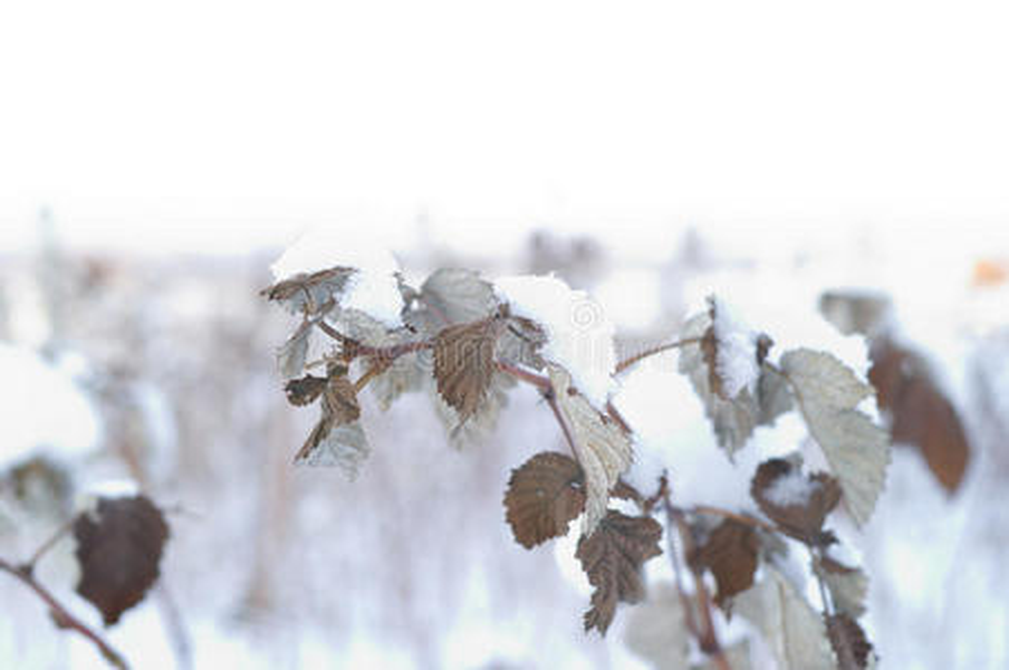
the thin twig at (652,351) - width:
0.2cm
